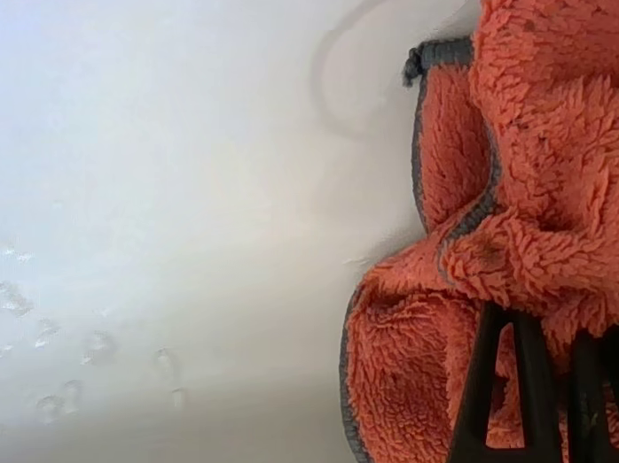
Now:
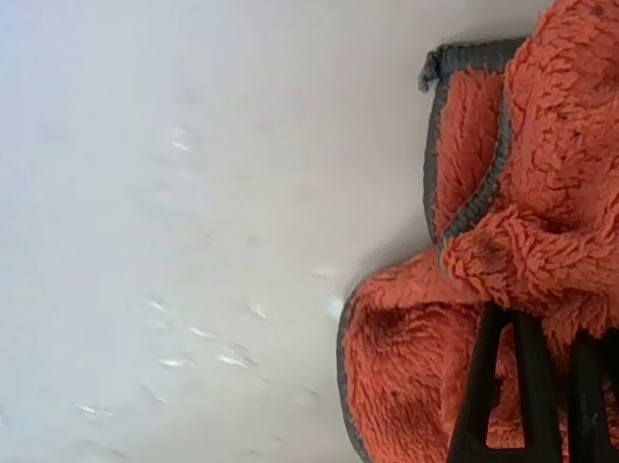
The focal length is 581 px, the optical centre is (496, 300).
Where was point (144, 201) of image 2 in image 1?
out of view
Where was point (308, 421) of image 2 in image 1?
[98, 362]
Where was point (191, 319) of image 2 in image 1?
out of view
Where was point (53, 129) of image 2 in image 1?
out of view
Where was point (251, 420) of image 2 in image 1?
[40, 363]
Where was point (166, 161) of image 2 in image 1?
out of view
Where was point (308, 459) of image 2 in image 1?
[105, 400]
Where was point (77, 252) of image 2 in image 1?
out of view
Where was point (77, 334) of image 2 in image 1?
out of view
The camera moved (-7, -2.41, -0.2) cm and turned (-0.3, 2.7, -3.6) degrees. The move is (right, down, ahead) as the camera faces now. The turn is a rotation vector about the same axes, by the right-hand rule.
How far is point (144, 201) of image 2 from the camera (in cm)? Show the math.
In image 1: out of view, so can't triangulate
Depth by eye ≈ 13.4 cm
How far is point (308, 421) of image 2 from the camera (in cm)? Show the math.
In image 1: (98, 362)
Lens distortion: small
Without the rotation = (98, 362) rotated by (0.3, -2.7, 3.6) degrees = (53, 334)
Shift in x = 53 - 308 = -255 px
Pixels from centre = 53 - 496 = -443 px
Depth = (focal length · move right - pixels from centre · move ahead) / shift = (581 · (-7) - (-443) · (-0.2)) / (-255) = (-4067 - 88.6) / (-255) = -4155.6 / (-255) = 16.3 cm
